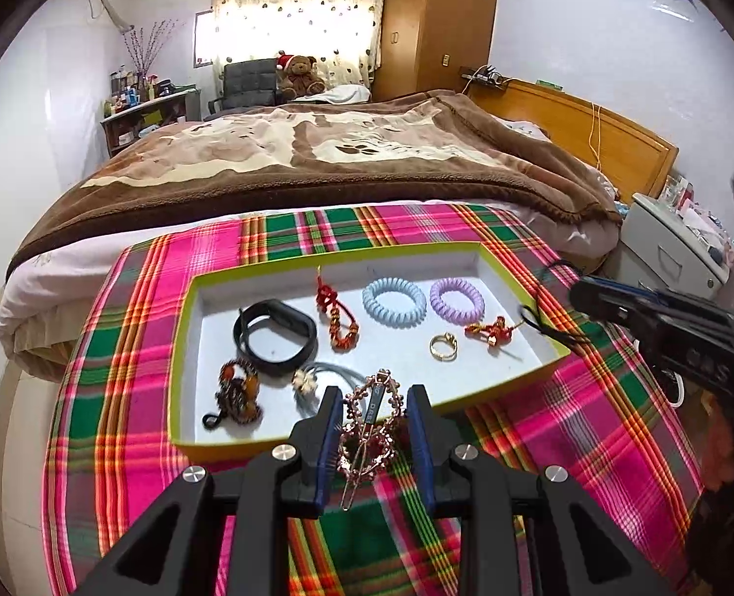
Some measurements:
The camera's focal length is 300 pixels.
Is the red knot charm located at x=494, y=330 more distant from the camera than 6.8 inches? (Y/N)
Y

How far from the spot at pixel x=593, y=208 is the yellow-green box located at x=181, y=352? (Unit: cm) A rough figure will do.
89 centimetres

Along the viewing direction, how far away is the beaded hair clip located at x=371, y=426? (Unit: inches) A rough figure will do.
5 inches

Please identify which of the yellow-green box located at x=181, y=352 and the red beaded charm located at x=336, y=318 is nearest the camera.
the yellow-green box

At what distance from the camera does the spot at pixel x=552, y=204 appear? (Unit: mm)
605 millimetres

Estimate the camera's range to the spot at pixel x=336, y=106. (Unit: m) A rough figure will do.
1.52 metres

